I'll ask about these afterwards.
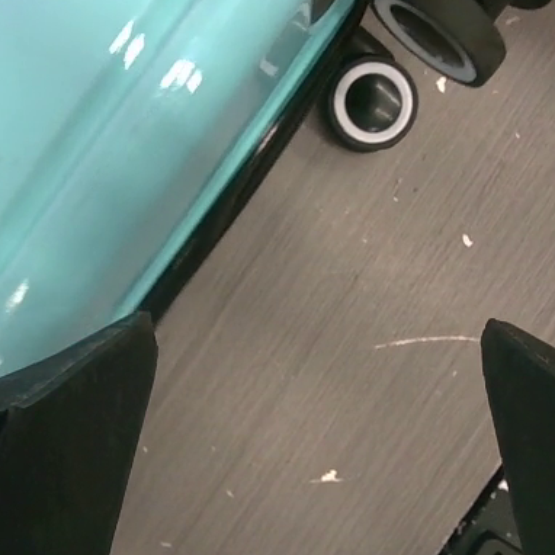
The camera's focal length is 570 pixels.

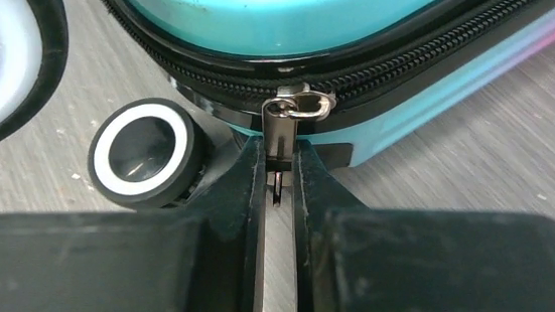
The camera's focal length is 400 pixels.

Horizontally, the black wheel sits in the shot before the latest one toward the right.
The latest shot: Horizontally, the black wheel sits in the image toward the left.
